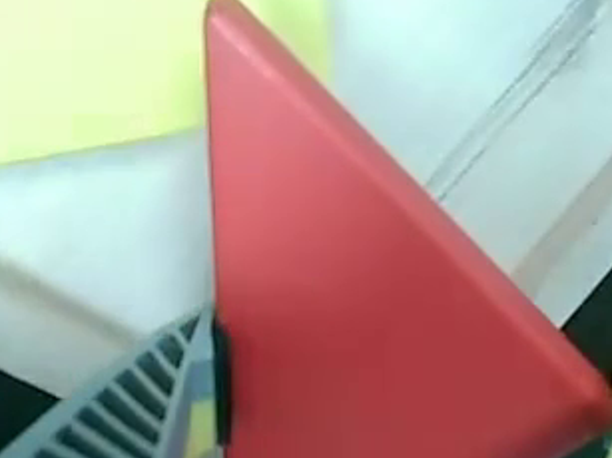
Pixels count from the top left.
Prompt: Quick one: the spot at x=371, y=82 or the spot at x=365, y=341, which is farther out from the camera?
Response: spot at x=371, y=82

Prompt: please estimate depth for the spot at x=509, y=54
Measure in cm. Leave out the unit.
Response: 14.8

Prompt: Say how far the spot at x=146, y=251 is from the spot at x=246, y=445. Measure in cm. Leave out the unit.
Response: 3.3

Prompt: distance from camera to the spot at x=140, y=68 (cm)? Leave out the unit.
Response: 12.2

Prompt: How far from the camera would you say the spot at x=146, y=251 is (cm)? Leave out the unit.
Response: 13.7

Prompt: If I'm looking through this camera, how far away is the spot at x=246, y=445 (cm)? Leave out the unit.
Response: 13.7

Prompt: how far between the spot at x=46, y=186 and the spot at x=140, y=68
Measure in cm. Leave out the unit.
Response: 2.2

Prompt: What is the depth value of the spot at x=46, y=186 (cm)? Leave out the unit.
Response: 12.8

